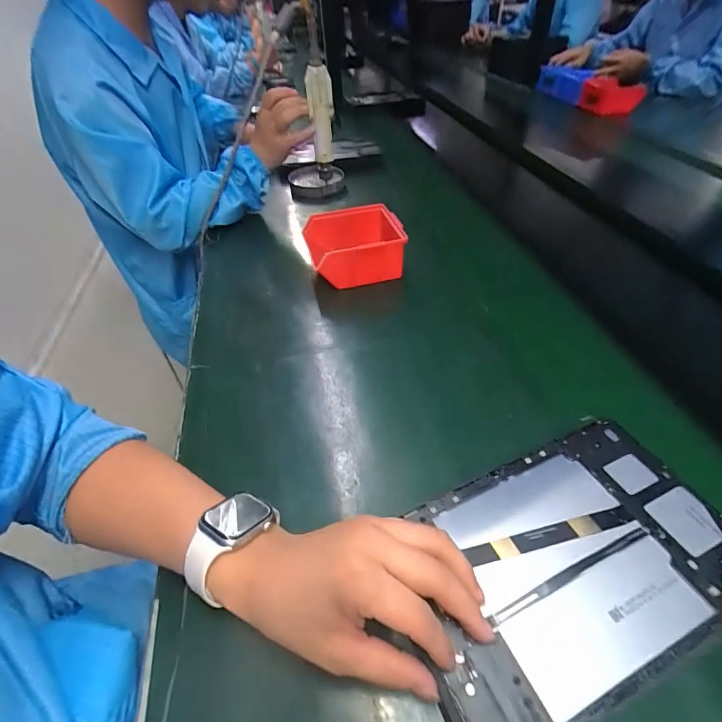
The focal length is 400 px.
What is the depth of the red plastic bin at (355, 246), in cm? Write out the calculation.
Opposite edges: (303, 237), (408, 237)
True size ≈ 15.7 cm
Size in pixels = 408 - 303 = 105 px
Distance = focal length · true size / size in pixels = 400 · 15.7 / 105 = 59.8 cm
